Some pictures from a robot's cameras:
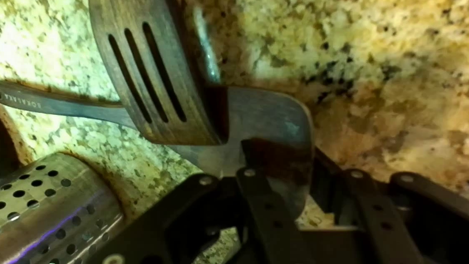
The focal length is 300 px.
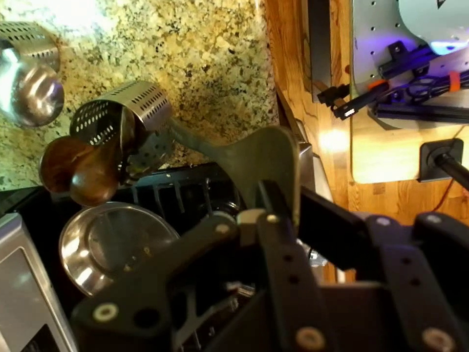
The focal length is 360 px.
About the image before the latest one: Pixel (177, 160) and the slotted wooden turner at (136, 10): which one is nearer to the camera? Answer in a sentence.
The closer one is the slotted wooden turner at (136, 10).

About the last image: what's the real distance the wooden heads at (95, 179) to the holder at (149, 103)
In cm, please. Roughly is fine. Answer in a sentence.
The distance is about 16 cm.

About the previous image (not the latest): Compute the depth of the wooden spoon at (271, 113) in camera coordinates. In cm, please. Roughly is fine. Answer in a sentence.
The camera is 15 cm from the wooden spoon at (271, 113).

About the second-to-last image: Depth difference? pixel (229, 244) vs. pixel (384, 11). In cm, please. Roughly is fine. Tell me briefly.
Estimated 11 cm.

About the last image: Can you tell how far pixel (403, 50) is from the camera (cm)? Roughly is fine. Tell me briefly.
Around 66 cm.

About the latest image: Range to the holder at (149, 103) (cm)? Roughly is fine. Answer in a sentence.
It's roughly 59 cm from the lens.

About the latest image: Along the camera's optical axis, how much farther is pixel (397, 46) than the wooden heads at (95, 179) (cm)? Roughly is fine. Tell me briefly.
About 14 cm further away.

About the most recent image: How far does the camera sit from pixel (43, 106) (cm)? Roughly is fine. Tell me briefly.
49 cm from the camera.

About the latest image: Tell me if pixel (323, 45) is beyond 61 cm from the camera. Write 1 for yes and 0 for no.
1

